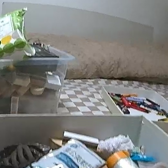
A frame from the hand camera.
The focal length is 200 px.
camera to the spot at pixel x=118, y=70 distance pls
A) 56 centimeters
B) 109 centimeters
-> B)
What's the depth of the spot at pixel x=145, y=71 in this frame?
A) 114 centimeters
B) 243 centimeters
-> A)
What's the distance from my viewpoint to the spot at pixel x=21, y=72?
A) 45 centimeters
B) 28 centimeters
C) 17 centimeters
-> A)
